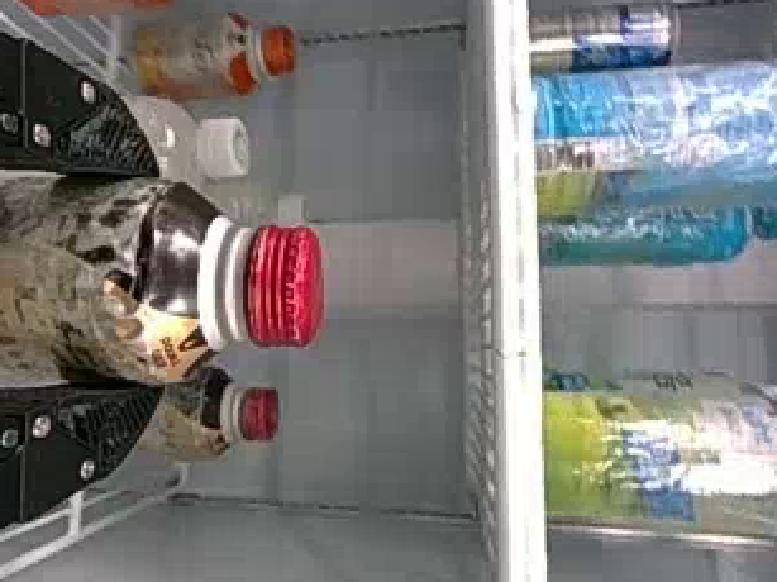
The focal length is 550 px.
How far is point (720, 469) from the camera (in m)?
0.21
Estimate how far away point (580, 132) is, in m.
0.23
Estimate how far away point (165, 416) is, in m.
0.38
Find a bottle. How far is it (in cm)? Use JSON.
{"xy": [216, 56], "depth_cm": 43.4}
